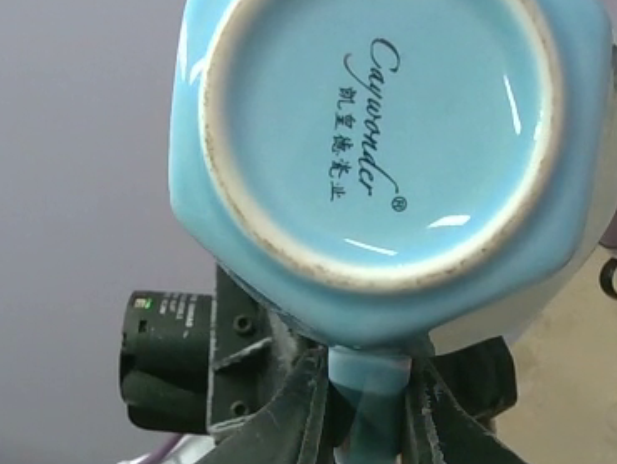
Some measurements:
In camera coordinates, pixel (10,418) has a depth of 27.4 inches.
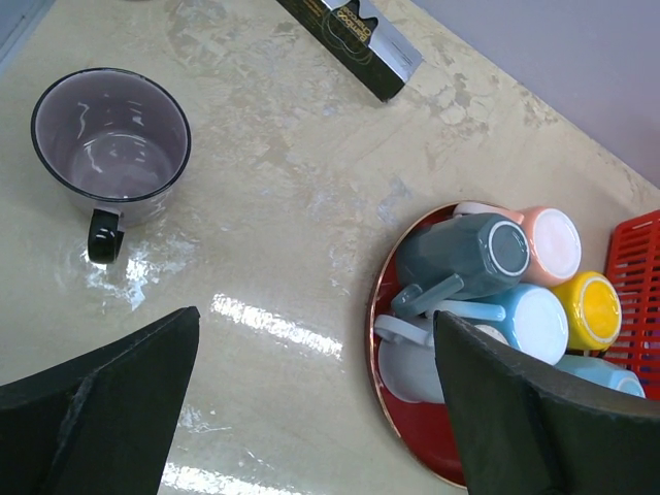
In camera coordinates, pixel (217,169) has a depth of 14.2 inches.
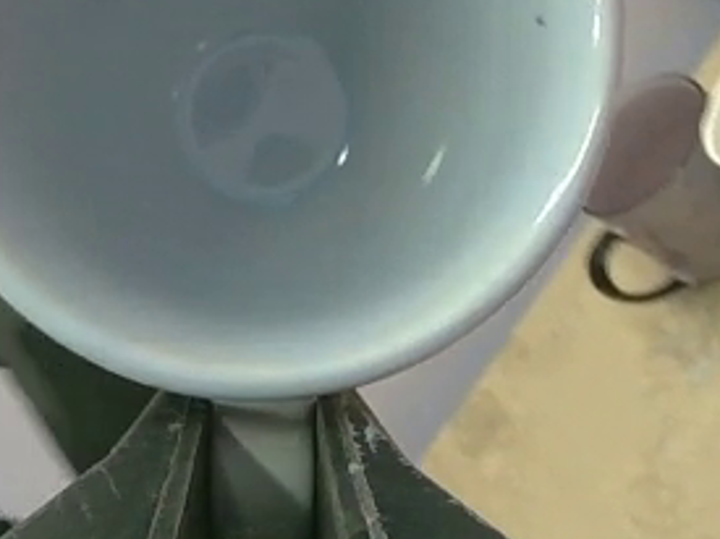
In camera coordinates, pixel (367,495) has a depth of 3.8 inches.
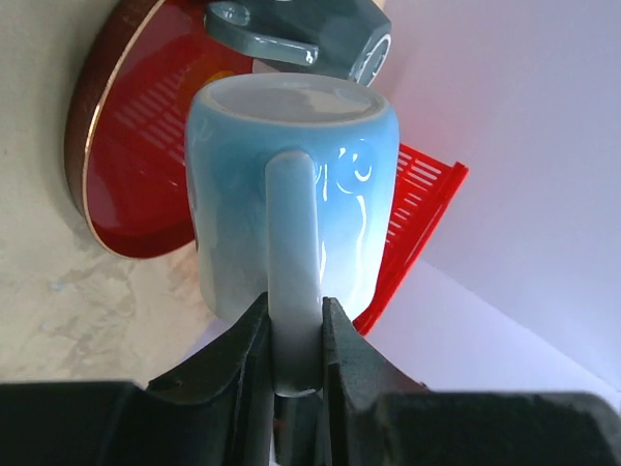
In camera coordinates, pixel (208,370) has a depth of 3.1 inches.
